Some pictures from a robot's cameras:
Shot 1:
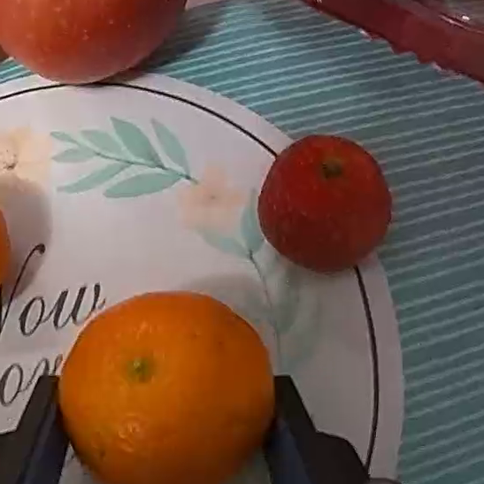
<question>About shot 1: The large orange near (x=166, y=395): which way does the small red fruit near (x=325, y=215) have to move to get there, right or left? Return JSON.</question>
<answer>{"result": "left"}</answer>
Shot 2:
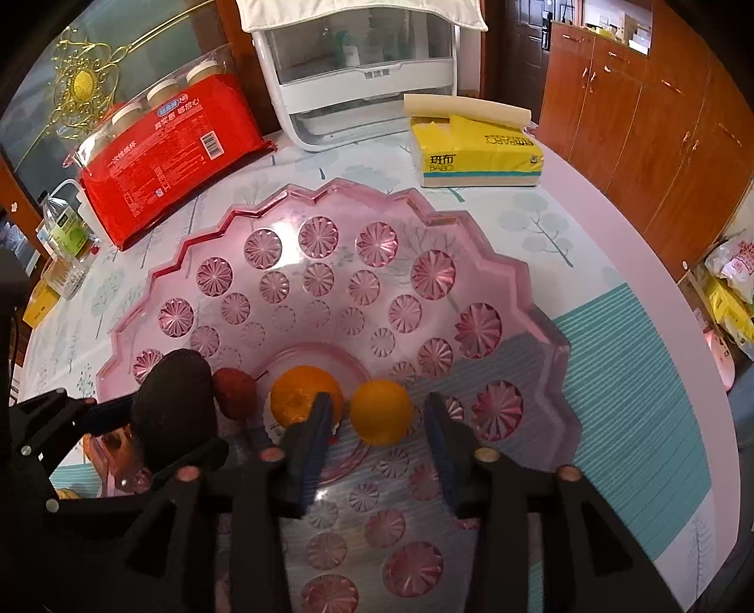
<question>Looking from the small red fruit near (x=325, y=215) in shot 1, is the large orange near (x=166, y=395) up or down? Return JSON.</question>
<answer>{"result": "down"}</answer>
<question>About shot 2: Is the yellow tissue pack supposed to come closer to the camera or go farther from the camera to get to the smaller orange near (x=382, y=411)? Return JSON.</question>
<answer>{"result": "closer"}</answer>
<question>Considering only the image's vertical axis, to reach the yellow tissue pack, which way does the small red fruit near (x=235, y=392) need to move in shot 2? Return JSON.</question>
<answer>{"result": "up"}</answer>
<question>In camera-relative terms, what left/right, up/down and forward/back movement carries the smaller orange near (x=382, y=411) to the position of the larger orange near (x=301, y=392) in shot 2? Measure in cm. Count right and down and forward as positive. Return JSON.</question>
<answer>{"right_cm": -4.2, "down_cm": -0.9, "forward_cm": 0.3}</answer>
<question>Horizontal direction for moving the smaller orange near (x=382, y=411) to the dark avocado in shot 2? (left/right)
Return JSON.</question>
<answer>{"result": "left"}</answer>
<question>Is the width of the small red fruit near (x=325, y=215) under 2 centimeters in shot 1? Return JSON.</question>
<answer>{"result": false}</answer>
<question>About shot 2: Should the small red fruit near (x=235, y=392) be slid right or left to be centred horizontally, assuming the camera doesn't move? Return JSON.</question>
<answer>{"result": "right"}</answer>
